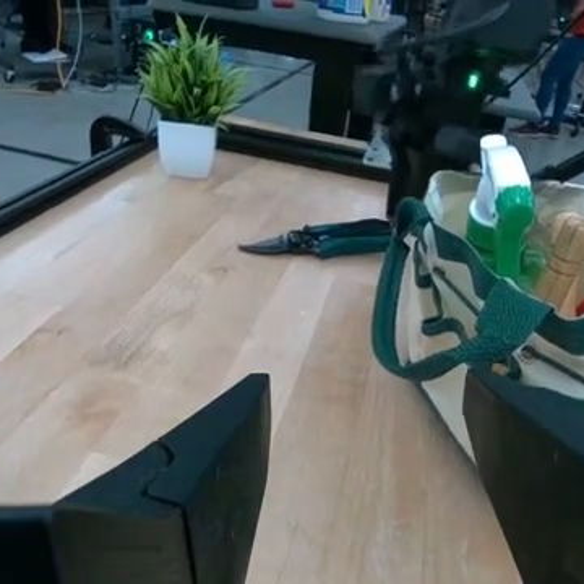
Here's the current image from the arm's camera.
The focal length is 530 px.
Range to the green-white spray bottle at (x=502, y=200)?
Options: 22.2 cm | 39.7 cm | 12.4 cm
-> 22.2 cm
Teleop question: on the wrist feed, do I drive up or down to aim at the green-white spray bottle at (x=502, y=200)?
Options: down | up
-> up
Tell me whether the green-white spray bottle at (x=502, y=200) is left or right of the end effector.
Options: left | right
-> right
